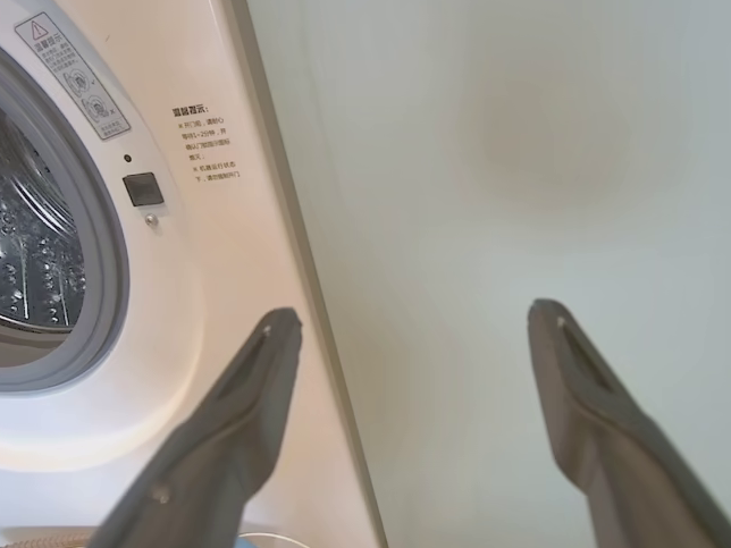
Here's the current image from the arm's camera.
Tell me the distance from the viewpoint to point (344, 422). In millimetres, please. 444 mm
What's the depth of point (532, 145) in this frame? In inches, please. 12.0 in
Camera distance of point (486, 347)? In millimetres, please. 381 mm
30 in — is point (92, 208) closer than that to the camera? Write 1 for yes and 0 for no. 1
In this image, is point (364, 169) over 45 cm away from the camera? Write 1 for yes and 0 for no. 0
